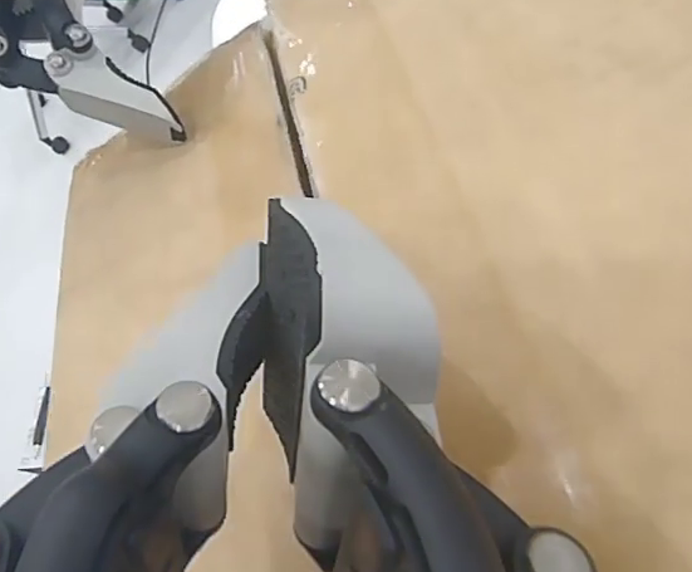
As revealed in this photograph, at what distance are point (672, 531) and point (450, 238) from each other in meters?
0.07

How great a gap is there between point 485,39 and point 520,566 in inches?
5.05

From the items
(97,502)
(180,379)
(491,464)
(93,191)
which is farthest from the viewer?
(93,191)

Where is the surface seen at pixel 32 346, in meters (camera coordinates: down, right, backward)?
(0.169, -0.855, -1.543)

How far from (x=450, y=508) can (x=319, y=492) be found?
0.077 ft

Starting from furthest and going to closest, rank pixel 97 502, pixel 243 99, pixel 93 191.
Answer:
1. pixel 93 191
2. pixel 243 99
3. pixel 97 502

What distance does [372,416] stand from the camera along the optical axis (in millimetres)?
80

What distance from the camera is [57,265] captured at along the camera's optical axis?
1.64m

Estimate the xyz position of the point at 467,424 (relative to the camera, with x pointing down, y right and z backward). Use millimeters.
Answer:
(27, 23, -122)

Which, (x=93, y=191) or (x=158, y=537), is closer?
(x=158, y=537)

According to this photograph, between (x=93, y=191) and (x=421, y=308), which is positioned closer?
(x=421, y=308)

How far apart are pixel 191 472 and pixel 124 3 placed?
2.30 m

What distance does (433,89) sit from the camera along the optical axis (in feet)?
0.52

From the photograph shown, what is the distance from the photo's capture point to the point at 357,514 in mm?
85

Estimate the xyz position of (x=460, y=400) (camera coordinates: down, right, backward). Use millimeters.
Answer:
(23, 22, -125)

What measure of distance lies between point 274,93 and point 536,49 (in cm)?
8.4

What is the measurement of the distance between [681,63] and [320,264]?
0.292 feet

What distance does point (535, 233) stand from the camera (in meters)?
0.13

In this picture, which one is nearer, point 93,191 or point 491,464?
point 491,464

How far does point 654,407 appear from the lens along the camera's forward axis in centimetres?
10.6

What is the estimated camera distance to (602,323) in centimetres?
11.6

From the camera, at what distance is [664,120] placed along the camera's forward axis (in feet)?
0.41

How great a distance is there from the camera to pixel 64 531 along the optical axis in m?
0.07
